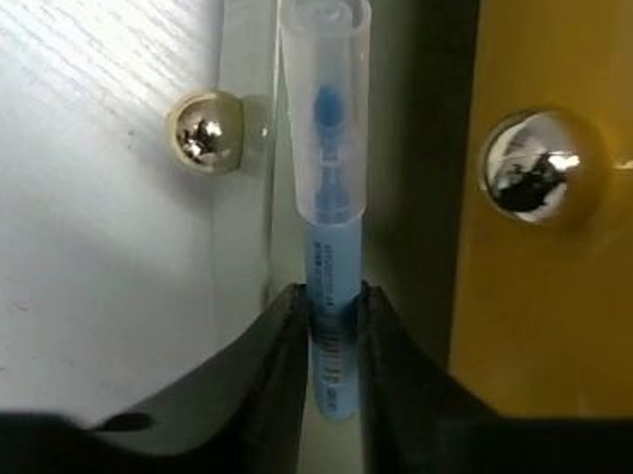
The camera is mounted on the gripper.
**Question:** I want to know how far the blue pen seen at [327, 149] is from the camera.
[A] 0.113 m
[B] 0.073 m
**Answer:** A

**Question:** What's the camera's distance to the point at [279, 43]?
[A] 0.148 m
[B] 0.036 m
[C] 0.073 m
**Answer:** A

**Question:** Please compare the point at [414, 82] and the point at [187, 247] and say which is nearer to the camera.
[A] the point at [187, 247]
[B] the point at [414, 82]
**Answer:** B

